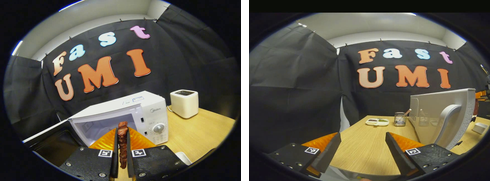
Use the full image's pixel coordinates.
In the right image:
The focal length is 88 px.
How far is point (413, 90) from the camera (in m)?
0.847
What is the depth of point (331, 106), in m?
0.972
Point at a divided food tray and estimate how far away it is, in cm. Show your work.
Pixel: (377, 122)
Opposite edges: (365, 121), (388, 122)
Span in the image = sqrt((388 - 365)^2 + (122 - 121)^2) = 23 px
Physical span: about 16.7 cm
Distance = focal length * physical span / span in the image = 88 * 16.7 / 23 = 63.9 cm
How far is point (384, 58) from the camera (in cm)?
95.3
